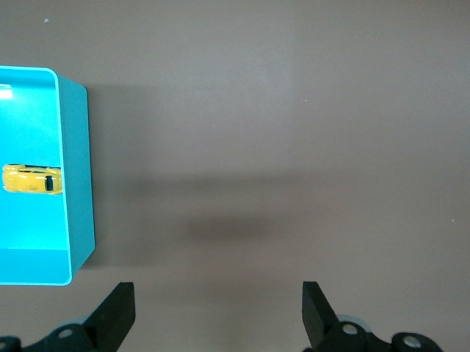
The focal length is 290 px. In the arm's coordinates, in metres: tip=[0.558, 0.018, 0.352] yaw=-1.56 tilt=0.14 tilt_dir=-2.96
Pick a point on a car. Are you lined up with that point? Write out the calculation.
Car: pixel (26, 179)
Going straight down, the gripper lands at: (226, 170)
Gap right in the picture ≈ -0.324 m
Gap up in the picture ≈ 0.003 m
Picture right, in the arm's axes = (cos(yaw), sin(yaw)) = (cos(-1.56), sin(-1.56)) = (0.011, -1.000)
Picture up, in the arm's axes = (-sin(yaw), cos(yaw)) = (1.000, 0.011)
Move = gap right × picture right + gap up × picture up = -0.324 × (0.011, -1.000) + 0.003 × (1.000, 0.011) = (-0.001, 0.324) m
Goal = tip + move = (0.558, 0.018) + (-0.001, 0.324) = (0.557, 0.342) m
Length of the move = √((-0.001)² + 0.324²) = 0.324 m
Lined up (within 0.02 m)? 0.324 ≥ 0.02, so no
